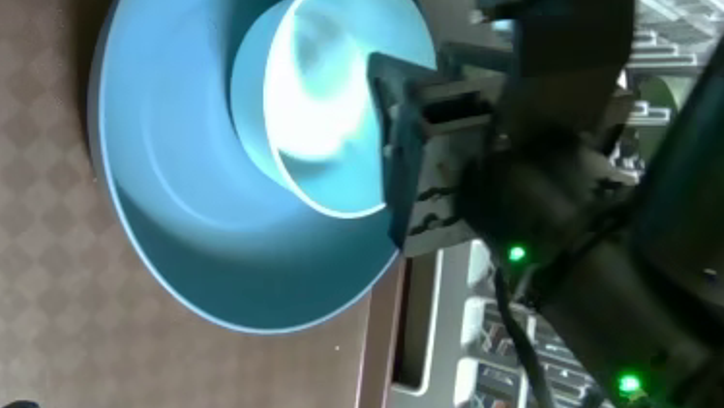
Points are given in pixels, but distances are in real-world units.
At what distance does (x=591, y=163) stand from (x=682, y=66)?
0.539m

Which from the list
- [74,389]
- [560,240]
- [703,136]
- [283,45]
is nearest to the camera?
[703,136]

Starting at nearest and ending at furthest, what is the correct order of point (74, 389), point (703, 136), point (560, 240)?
point (703, 136)
point (560, 240)
point (74, 389)

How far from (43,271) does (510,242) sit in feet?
0.626

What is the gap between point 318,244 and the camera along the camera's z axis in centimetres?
34.6

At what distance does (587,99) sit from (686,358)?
99 millimetres

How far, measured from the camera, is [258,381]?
1.163 feet

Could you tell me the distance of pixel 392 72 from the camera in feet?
0.906

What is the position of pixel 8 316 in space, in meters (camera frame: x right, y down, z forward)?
(-0.145, 0.046, 0.249)

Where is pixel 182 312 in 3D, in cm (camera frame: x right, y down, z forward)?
(-9.0, 5.4, 31.1)

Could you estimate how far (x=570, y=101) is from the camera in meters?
0.232

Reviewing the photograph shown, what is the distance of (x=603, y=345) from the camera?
0.654ft

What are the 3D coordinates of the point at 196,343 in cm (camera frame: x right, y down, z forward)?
(-8.6, 7.2, 32.0)

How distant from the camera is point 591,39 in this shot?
0.219 metres

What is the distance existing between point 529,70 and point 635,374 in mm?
103

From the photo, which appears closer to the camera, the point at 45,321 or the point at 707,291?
the point at 707,291

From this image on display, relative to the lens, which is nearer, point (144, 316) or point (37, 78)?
point (37, 78)

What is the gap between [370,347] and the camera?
419mm

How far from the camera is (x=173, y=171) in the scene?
0.296 m

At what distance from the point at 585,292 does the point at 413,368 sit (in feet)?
0.782

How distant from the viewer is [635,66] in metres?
0.642

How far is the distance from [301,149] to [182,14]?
0.303 feet

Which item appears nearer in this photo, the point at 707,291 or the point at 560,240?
the point at 707,291
